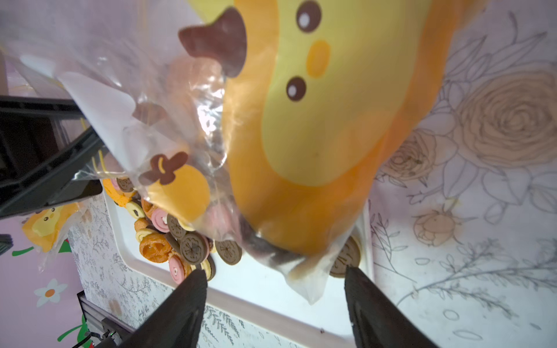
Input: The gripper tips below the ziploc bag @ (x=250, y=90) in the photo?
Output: Yes.
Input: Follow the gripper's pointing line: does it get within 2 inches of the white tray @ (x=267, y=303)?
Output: no
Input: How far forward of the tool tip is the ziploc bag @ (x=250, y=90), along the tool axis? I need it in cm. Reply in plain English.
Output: Measured along the approach axis, the fingertips are short of the ziploc bag @ (x=250, y=90) by 1.3 centimeters.
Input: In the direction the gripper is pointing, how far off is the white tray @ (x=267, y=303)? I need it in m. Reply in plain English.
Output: The fingertips would come level with the white tray @ (x=267, y=303) after a forward move of 0.047 meters.
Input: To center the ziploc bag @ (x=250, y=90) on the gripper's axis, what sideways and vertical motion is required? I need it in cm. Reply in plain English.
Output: To center the ziploc bag @ (x=250, y=90) on the tool axis, the gripper moves 1.0 centimeters left and 8.0 centimeters up.
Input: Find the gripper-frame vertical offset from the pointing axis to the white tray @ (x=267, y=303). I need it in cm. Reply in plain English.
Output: The gripper's vertical error to the white tray @ (x=267, y=303), expressed in its own frame, is 9.5 centimeters down.
